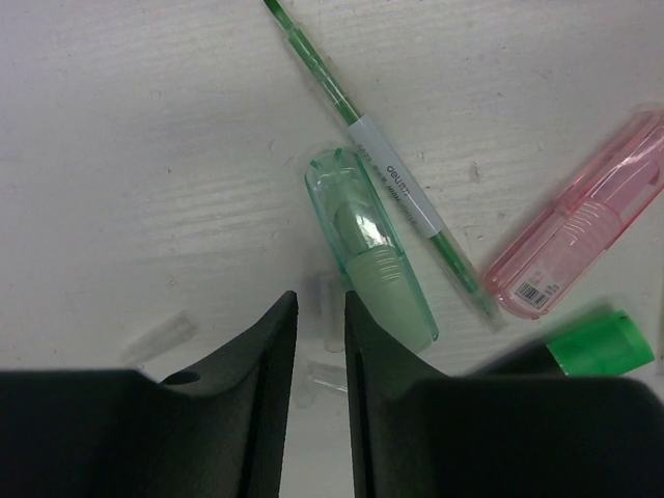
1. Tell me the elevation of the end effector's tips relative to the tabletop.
Approx. 0.015 m.
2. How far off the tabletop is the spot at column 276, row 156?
Approx. 0.000 m.
